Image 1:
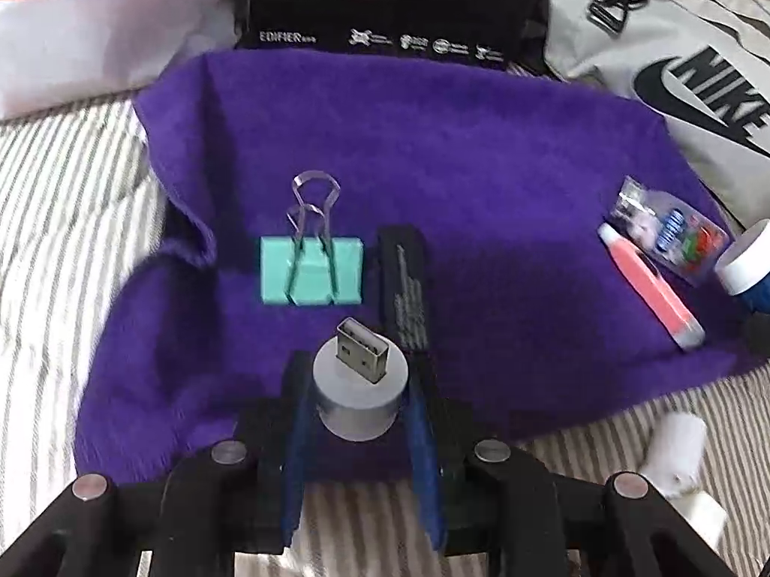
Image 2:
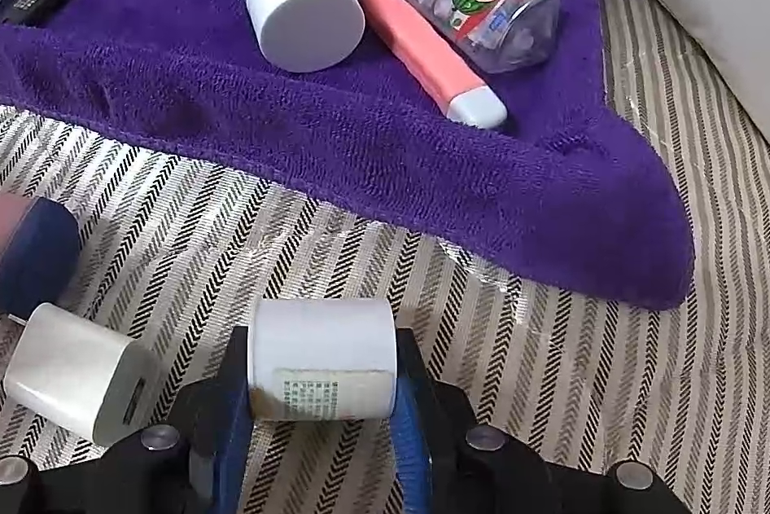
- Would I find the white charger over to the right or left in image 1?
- right
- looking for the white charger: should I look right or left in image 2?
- left
